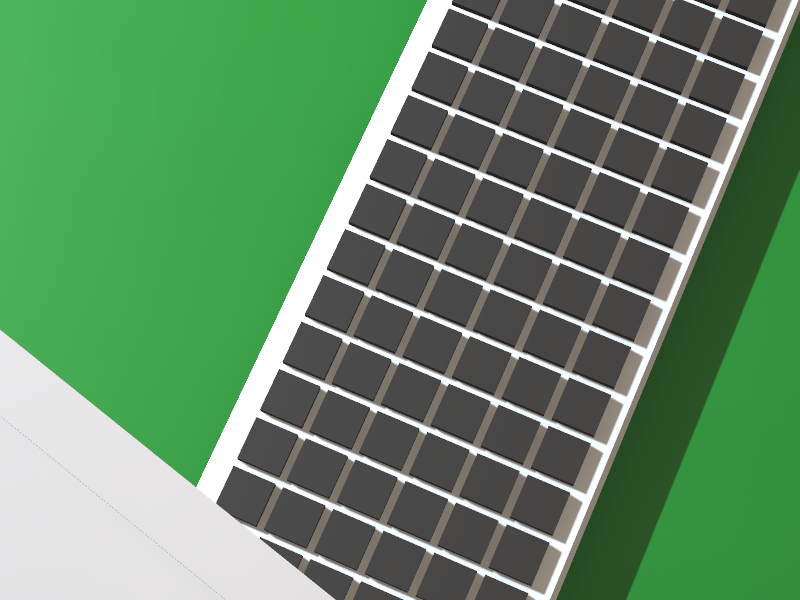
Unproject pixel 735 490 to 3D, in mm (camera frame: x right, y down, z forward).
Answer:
(119, 68, 699)

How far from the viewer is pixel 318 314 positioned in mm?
701

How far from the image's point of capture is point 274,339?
0.70 m

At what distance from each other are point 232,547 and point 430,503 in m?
0.40

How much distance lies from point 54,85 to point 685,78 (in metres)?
0.24

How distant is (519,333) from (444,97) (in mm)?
94

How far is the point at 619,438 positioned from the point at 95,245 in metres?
0.20

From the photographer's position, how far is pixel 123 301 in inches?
28.35

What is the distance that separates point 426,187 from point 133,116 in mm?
117

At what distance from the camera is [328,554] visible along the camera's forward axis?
0.68 m

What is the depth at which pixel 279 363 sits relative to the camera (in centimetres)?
69.9

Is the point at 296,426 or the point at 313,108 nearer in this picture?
the point at 296,426

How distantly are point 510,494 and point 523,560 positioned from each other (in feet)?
0.08

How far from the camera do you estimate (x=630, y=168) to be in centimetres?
71.7

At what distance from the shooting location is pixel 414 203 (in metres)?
0.71

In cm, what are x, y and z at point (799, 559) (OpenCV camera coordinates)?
(14.0, 9.1, 69.1)

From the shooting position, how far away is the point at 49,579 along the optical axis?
0.28m

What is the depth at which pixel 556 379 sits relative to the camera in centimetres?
69.3

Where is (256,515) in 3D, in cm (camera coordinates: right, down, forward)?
(-5.0, 7.4, 68.0)
